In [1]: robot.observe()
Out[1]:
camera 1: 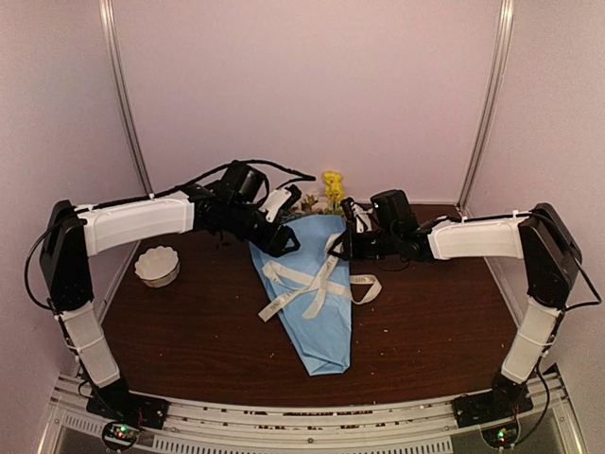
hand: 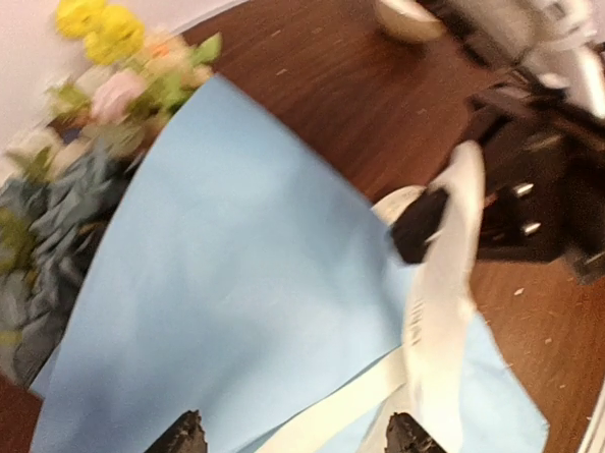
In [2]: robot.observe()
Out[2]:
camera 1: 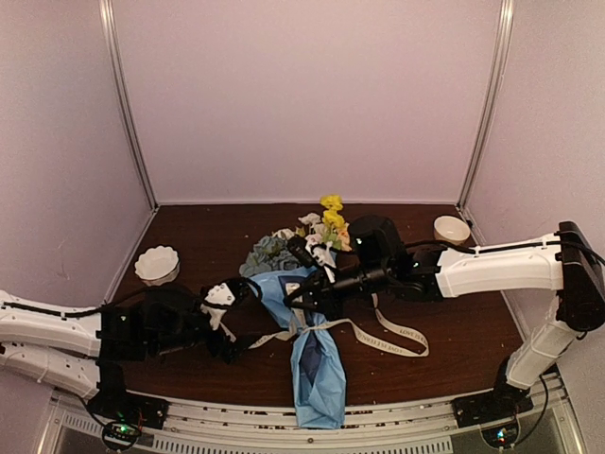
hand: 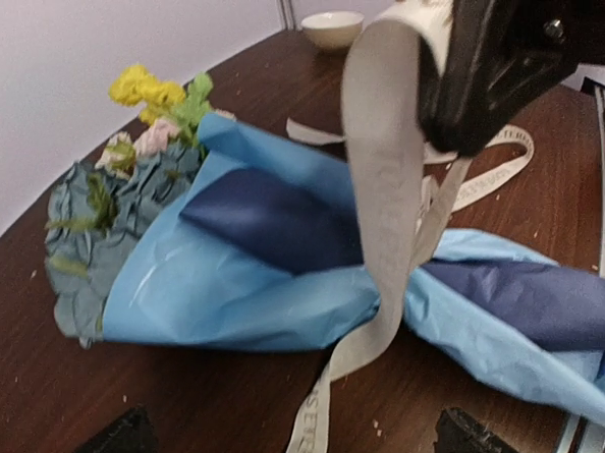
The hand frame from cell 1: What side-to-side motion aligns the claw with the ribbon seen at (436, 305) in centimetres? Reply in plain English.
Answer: Around 6 centimetres right.
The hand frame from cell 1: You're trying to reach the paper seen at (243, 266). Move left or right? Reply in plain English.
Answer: Left, judging by the image.
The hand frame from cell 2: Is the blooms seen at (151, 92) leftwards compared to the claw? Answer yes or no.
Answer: Yes
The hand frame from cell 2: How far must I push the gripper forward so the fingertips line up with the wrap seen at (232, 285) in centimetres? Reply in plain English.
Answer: Approximately 11 centimetres.
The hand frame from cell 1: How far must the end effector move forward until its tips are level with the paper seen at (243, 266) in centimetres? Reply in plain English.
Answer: About 8 centimetres, forward only.
